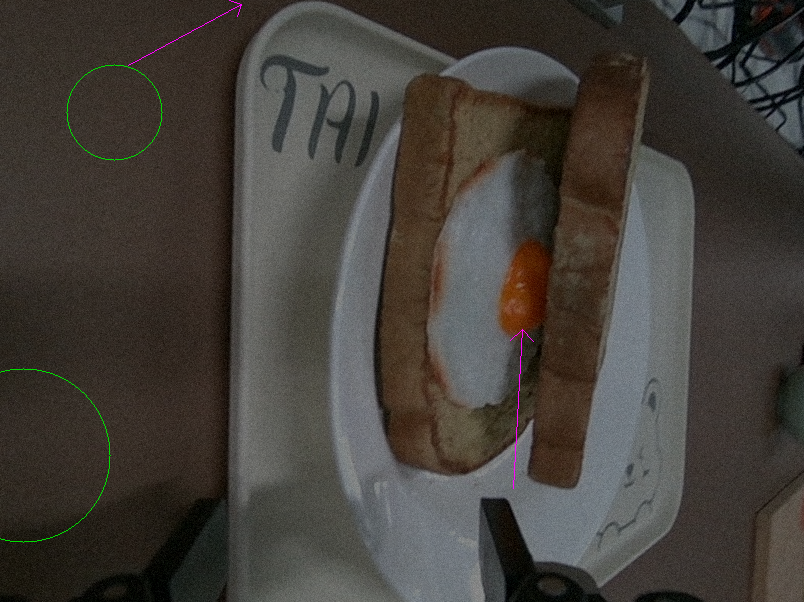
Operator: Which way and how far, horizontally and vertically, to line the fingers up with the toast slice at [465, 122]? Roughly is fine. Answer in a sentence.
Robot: Lining up the fingers on the toast slice at [465, 122] means moving them 1 inch right and 4 inches up.
